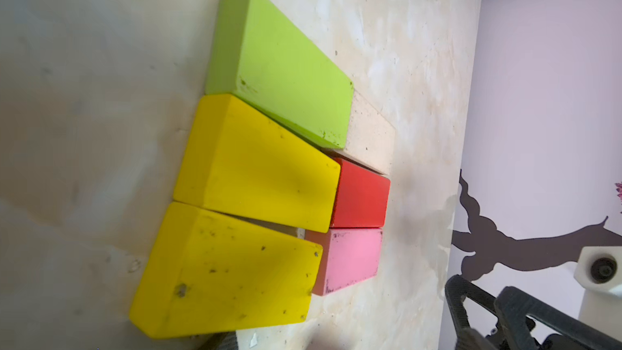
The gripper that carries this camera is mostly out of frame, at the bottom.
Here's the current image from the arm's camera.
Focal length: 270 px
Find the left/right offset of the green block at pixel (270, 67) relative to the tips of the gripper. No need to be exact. Left 2 cm
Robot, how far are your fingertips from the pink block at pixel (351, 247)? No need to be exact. Approx. 5 cm
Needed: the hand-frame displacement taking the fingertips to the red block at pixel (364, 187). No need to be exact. Right 1 cm, up 3 cm and forward 7 cm
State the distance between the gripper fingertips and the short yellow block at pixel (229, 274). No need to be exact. Approx. 5 cm
